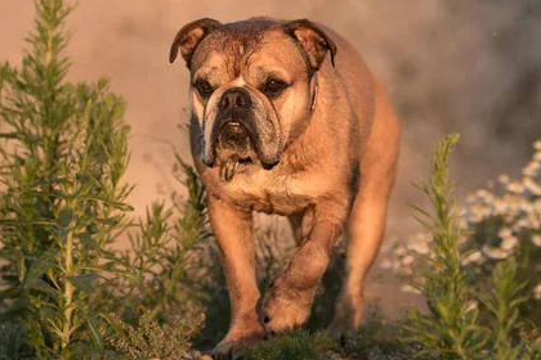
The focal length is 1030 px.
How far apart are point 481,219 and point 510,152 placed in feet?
51.1

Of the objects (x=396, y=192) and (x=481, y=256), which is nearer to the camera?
(x=481, y=256)

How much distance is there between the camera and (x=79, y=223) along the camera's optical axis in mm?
4709

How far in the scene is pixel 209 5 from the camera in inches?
1272

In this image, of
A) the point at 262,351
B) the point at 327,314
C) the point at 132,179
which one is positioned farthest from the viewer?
the point at 132,179

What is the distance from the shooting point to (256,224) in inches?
307

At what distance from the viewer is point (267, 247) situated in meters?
7.59

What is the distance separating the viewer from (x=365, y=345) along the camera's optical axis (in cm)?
632

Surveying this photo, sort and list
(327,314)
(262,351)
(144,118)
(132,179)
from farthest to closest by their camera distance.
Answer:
1. (144,118)
2. (132,179)
3. (327,314)
4. (262,351)

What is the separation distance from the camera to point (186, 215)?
6506mm

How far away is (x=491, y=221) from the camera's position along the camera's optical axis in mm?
8772

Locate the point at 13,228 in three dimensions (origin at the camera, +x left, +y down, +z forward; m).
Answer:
(1.44, 0.27, 5.77)

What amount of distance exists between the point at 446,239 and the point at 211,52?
2.41 meters

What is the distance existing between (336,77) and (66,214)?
8.87ft

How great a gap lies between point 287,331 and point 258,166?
1.01 m

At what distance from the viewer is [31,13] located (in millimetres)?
35335

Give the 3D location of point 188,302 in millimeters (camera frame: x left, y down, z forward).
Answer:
(522, 785, 6593)

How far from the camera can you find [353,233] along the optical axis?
737cm

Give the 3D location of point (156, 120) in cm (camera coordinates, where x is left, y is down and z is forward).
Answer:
(283, -149, 2555)

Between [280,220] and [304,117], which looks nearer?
[304,117]

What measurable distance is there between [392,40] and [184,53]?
23.2 metres

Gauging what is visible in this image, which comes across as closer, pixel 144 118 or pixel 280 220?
pixel 280 220

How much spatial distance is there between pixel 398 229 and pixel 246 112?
1046 centimetres
